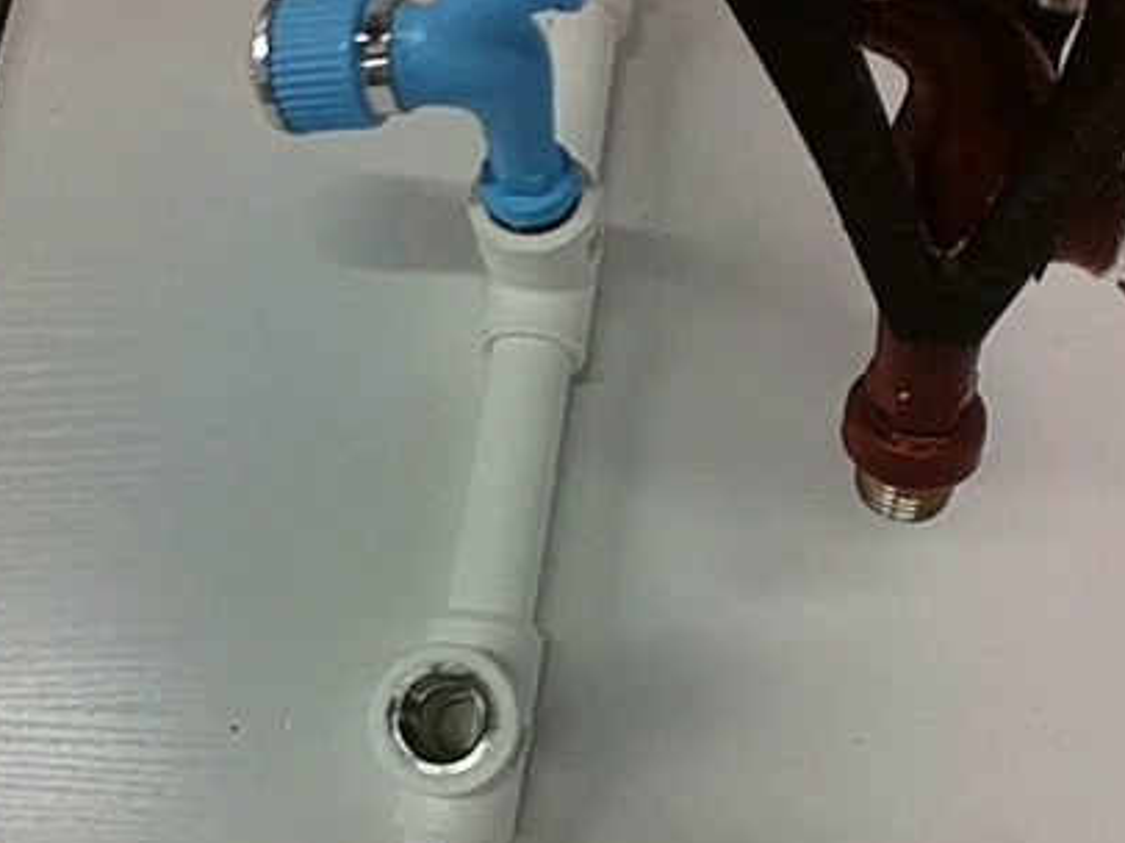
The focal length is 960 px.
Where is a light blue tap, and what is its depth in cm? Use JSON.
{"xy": [494, 59], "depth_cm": 20.0}
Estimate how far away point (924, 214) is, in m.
0.12
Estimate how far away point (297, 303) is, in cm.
30.2
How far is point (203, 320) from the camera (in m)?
0.29
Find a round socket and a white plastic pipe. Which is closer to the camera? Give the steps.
Round socket: at (444, 719), depth: about 23.3 cm
White plastic pipe: at (508, 420), depth: about 28.5 cm
Depths: 23.3 < 28.5
Answer: round socket
